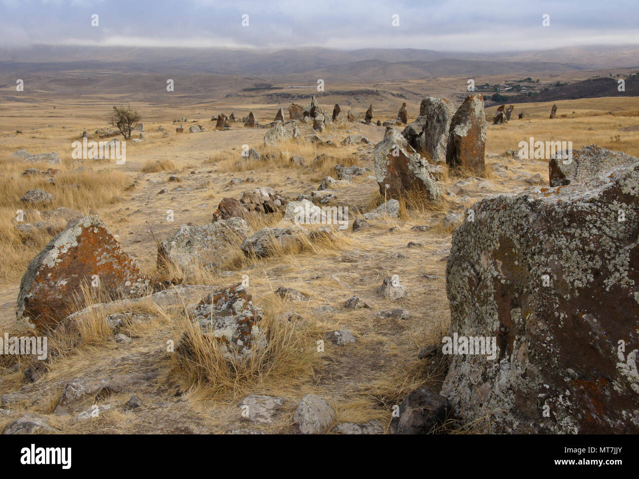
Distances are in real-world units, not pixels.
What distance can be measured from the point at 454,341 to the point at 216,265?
4.22 m

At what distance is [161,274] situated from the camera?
6.00 metres

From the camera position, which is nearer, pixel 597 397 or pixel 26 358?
pixel 597 397

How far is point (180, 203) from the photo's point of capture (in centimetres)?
1147

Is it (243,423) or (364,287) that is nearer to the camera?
(243,423)

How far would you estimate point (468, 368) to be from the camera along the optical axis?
8.40 ft

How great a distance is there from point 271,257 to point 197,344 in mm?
3176

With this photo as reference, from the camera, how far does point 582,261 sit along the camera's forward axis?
6.45 feet

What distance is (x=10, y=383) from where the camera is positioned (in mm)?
3535

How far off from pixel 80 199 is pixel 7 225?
3225 mm

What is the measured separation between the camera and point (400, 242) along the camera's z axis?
21.7 ft

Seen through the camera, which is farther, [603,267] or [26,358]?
[26,358]

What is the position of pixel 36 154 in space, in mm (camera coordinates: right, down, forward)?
(-11372, -3418, 18170)

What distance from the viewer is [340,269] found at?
18.0 ft

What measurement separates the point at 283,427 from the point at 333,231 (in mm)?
4290

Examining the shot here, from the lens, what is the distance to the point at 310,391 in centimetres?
289

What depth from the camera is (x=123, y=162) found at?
17780 mm

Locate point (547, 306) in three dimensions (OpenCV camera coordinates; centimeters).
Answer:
(105, 31, 207)

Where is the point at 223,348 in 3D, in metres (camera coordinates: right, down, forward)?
(-0.65, 0.75, 3.08)

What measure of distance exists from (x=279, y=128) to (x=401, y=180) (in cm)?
1062

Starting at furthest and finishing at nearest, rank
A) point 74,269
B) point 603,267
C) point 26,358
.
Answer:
point 74,269
point 26,358
point 603,267

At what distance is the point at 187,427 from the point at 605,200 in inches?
94.0

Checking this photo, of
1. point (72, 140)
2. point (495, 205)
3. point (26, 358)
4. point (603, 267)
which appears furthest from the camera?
point (72, 140)
